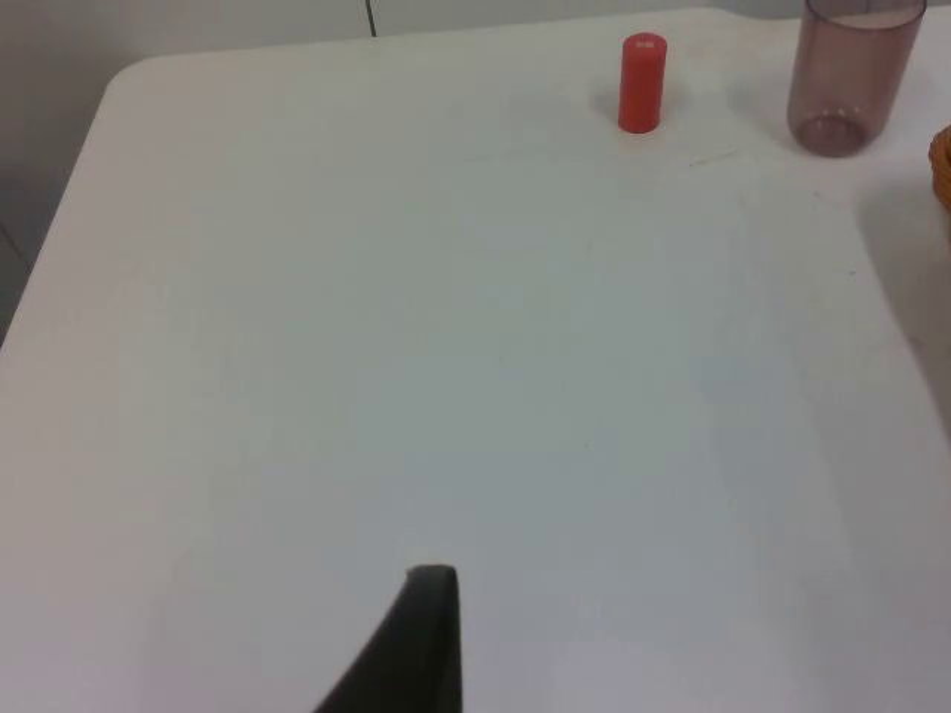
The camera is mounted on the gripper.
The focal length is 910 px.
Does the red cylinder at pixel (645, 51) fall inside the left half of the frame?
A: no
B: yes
A

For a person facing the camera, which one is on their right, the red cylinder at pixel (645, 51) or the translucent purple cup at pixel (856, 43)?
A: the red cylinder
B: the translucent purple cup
A

